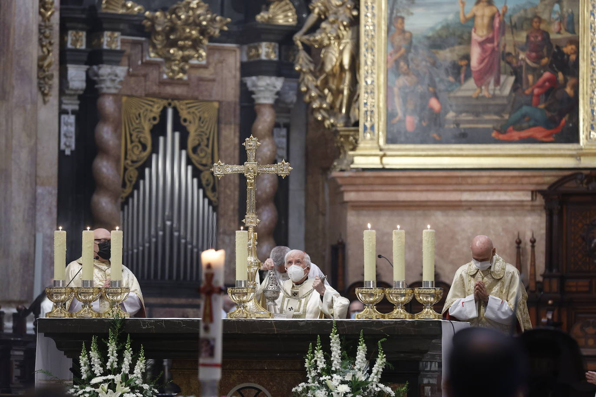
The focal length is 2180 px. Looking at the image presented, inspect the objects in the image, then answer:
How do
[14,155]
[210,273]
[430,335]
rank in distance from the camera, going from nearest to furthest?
[210,273] → [430,335] → [14,155]

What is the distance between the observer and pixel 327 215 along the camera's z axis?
96.7 feet

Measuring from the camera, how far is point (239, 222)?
95.3 feet

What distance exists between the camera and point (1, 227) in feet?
77.9

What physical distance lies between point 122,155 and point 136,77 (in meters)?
1.11

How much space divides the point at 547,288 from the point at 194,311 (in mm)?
5195

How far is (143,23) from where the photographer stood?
28.2m

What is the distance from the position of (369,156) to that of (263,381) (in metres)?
13.8

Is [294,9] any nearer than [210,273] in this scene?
No

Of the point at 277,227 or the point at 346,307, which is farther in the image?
the point at 277,227

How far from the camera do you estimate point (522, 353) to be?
608 cm

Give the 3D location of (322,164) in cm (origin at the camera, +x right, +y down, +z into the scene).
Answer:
(33, -46, 2959)

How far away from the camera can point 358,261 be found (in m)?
26.5

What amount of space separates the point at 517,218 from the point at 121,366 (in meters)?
14.7

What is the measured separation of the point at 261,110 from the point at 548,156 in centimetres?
455

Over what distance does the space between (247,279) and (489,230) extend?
45.4 feet

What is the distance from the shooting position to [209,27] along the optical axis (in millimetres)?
28422

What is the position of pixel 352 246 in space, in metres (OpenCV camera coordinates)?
(0.66, 0.58, 26.61)

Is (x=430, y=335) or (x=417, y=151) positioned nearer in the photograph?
(x=430, y=335)

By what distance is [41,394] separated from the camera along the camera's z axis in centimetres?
627

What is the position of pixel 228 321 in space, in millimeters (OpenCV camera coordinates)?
(-385, 684, 12141)

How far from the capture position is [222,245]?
28.9m

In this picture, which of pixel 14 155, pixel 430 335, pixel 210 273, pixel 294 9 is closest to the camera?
pixel 210 273
